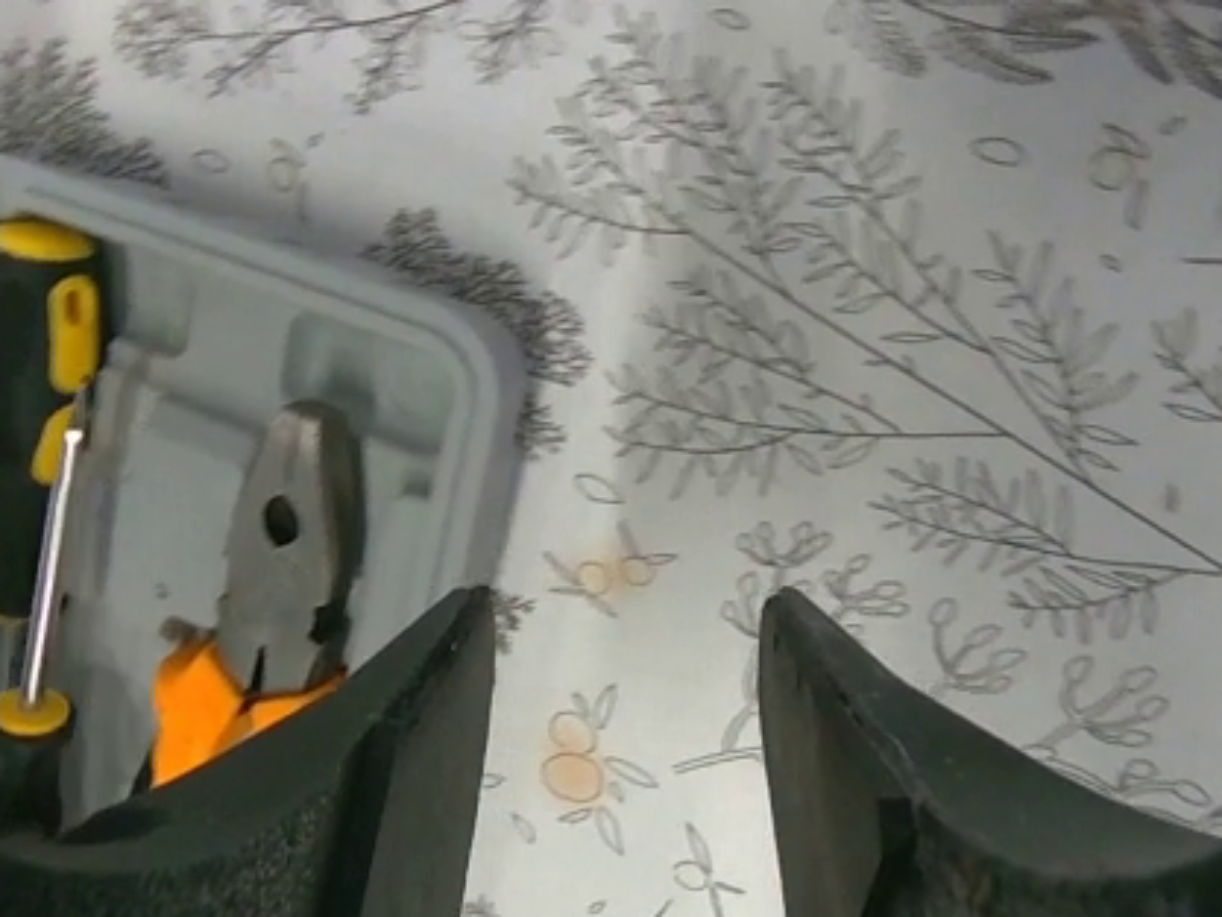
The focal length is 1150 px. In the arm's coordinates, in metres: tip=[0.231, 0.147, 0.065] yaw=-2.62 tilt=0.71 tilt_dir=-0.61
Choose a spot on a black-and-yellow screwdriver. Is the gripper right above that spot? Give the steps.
Black-and-yellow screwdriver: at (36, 309)
Where the gripper would land: (743, 499)
Error right in the picture ≈ -0.130 m
Error up in the picture ≈ 0.032 m
Picture right, in the arm's axes = (cos(yaw), sin(yaw)) = (cos(-2.62), sin(-2.62)) = (-0.867, -0.498)
Picture up, in the arm's axes = (-sin(yaw), cos(yaw)) = (0.498, -0.867)
Move = error right × picture right + error up × picture up = -0.130 × (-0.867, -0.498) + 0.032 × (0.498, -0.867) = (0.129, 0.037) m
Target = tip + move = (0.231, 0.147) + (0.129, 0.037) = (0.360, 0.184) m
Distance to move = √(0.129² + 0.037²) = 0.134 m
Lined up (within 0.02 m)? 0.134 ≥ 0.02, so no
